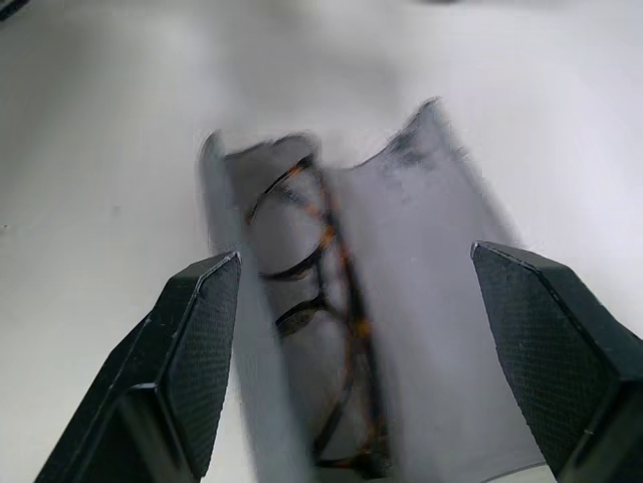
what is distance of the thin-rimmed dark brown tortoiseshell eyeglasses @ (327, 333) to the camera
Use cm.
16.7 cm

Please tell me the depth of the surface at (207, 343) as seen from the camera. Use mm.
73 mm

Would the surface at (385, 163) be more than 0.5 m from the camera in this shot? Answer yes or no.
no

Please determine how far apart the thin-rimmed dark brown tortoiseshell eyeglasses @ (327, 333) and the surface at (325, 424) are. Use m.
0.035 m

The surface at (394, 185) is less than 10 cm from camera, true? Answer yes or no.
no

